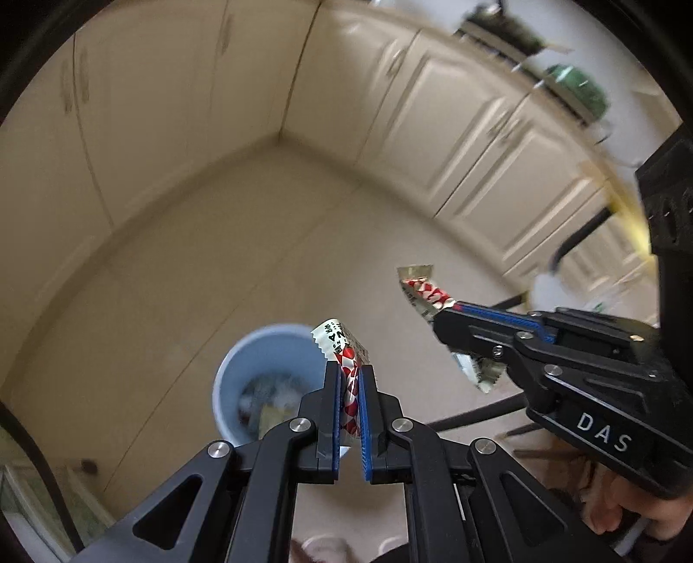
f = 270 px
If I'm looking through this camera, how far away is the beige tiled floor at (217,260) (cm)? Format: JSON

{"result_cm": 75.5}

What's the as-the-crow-flies distance from the point at (263,372) to the pale blue round bin at (260,360) (cm)? Format: JSON

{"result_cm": 1.0}

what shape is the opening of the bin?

round, like a circle

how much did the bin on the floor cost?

i can't tell its price from a photo.

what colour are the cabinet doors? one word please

cream

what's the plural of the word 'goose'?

it's 'geese'

Tell me the distance from the viewpoint to the pale blue round bin at (260,360). Use cm. Format: JSON

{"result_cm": 19.7}

